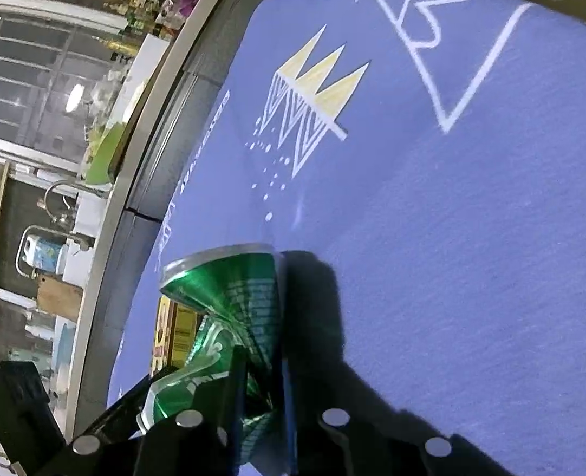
How far is point (92, 147) from me, looking through this camera? A rough figure will do. Reply in plain English.
Answer: Its depth is about 44 in.
How much depth separates point (327, 151) from point (50, 151)? A rough figure will do. Reply in plain English.
Answer: Depth difference is 39 in.
Point (144, 240) vs point (58, 165), which is nearer the lens? Reply in plain English.
Answer: That's point (144, 240).
If I drew a straight line from point (327, 151) to point (50, 151), how long would it be? A rough figure will do. Reply in plain English.
Answer: That's roughly 59 in.
How far into the scene is point (479, 69), counting from the camera? A rough figure will do. Reply in plain English.
Answer: 3 in.
